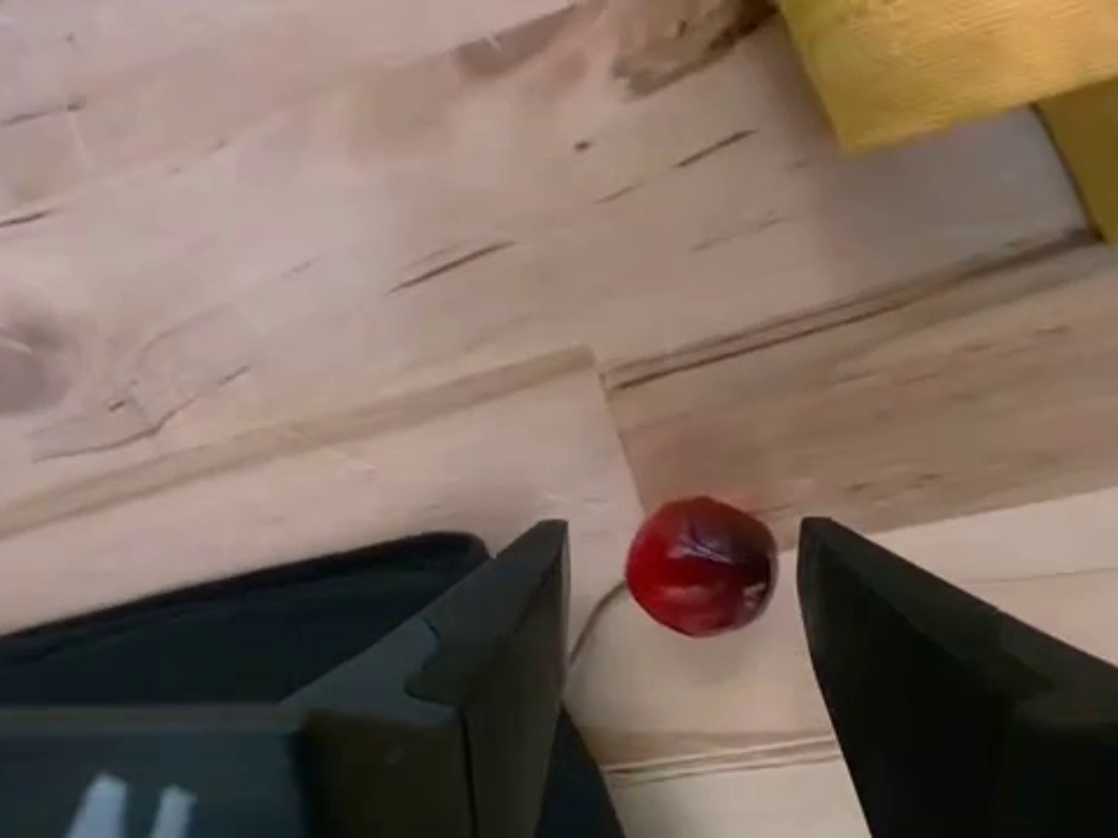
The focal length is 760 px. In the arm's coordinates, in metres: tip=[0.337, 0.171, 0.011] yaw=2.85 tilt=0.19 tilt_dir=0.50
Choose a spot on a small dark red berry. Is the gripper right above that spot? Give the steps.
Small dark red berry: at (699, 566)
Going straight down, the gripper lands at: (696, 545)
Gap right in the image ≈ 0.001 m
Gap up in the image ≈ -0.003 m
Image right, in the arm's axes = (cos(yaw), sin(yaw)) = (cos(2.85), sin(2.85)) = (-0.958, 0.287)
Image up, in the arm's axes = (-sin(yaw), cos(yaw)) = (-0.287, -0.958)
Move = gap right × image right + gap up × image up = 0.001 × (-0.958, 0.287) + (-0.003) × (-0.287, -0.958) = (0.000, 0.003) m
New position = tip + move = (0.337, 0.171) + (0.000, 0.003) = (0.337, 0.174) m
Length of the move = √(0.000² + 0.003²) = 0.003 m
Lined up (within 0.02 m)? 0.003 < 0.02, so yes
